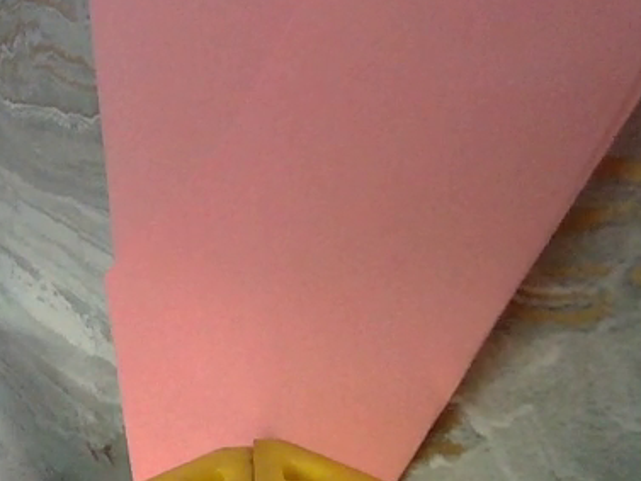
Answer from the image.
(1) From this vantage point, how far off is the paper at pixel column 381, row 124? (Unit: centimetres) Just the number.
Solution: 6.6
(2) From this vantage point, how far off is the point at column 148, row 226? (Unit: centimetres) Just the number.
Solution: 9.9
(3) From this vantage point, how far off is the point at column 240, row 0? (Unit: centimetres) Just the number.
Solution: 7.5
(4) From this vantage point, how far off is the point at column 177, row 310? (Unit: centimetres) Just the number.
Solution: 9.9
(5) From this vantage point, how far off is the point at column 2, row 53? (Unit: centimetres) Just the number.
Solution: 12.1
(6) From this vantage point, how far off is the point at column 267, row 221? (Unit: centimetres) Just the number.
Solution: 8.1
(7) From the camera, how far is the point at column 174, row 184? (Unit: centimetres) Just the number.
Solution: 9.2
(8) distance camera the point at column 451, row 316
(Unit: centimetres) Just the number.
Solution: 6.7
